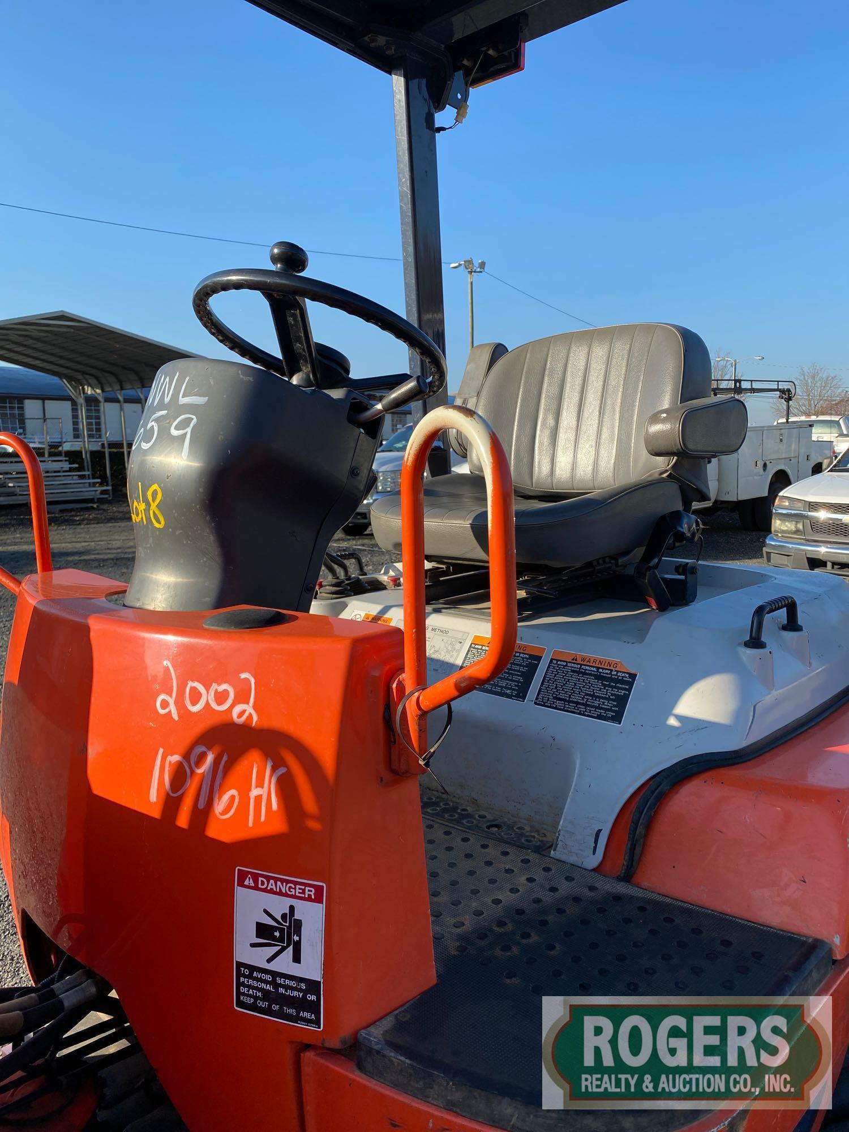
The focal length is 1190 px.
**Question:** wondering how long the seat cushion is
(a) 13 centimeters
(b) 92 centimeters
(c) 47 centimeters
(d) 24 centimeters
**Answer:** (c) 47 centimeters

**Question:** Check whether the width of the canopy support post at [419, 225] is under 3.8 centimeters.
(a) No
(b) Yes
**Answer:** (a) No

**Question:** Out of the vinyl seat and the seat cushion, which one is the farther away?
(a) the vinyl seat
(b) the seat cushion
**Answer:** (a) the vinyl seat

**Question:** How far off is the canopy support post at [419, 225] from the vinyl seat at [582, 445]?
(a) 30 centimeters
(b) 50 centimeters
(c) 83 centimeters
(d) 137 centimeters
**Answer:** (b) 50 centimeters

